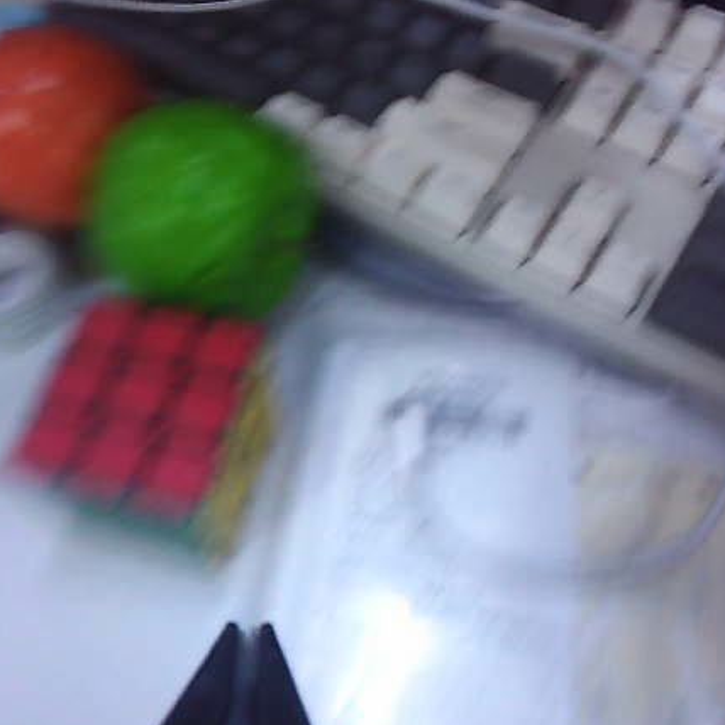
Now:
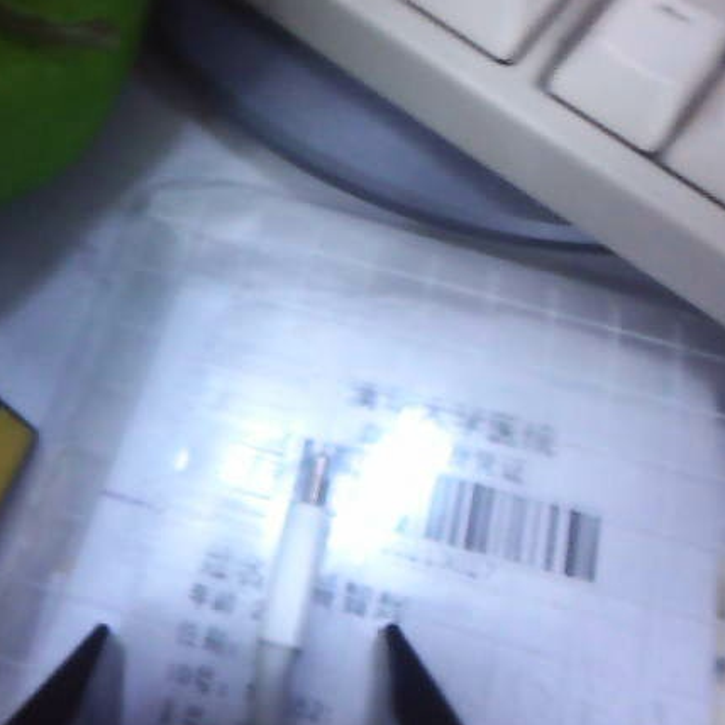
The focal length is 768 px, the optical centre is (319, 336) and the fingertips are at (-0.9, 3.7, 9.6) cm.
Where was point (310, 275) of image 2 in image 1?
[391, 341]
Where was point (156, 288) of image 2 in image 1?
[320, 355]
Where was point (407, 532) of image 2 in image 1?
[449, 424]
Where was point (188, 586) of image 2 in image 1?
[357, 455]
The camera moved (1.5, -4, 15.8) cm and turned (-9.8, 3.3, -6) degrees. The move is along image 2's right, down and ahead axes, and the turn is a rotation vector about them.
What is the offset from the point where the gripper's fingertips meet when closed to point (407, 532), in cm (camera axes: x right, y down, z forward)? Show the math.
Same point in image 1: (449, 424)
Lens distortion: small
Without the rotation = (449, 424) rotated by (9.8, -3.3, 6) degrees = (400, 303)
Shift in y = 303 - 532 = -229 px
Pixels from centre = 303 - 336 = -33 px
Depth = (focal length × move down - pixels from centre × move ahead) / shift = (768 × (-4) - (-33) × 15.8) / (-229) = (-3072 - (-521.4)) / (-229) = -2550.6 / (-229) = 11.1 cm
Right of the camera = (x - centre x) × depth / focal length = (407 - 319) × 11.1 / 768 = 1.3 cm
Down from the camera = (y - centre y) × depth / focal length = (532 - 336) × 11.1 / 768 = 2.8 cm
Offset = (right, down, depth) - fingertips = (1.3, 2.8, 11.1) - (-0.9, 3.7, 9.6) = (2.2, -0.9, 1.5) cm
If I closed now, would that point be between the fingertips? no
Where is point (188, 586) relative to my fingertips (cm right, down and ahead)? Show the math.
Same point in image 1: (357, 455)
Lens distortion: small
Without the rotation = (357, 455) rotated by (9.8, -3.3, 6) degrees = (307, 324)
Shift in y = 324 - 586 = -262 px
Pixels from centre = 324 - 336 = -12 px
Depth = (focal length × move down - pixels from centre × move ahead) / shift = (768 × (-4) - (-12) × 15.8) / (-262) = (-3072 - (-189.6)) / (-262) = -2882.4 / (-262) = 11.0 cm
Right of the camera = (x - centre x) × depth / focal length = (188 - 319) × 11.0 / 768 = -1.9 cm
Down from the camera = (y - centre y) × depth / focal length = (586 - 336) × 11.0 / 768 = 3.6 cm
Offset = (right, down, depth) - fingertips = (-1.9, 3.6, 11.0) - (-0.9, 3.7, 9.6) = (-1.0, -0.1, 1.4) cm
If I closed now, would that point be between the fingertips? maybe
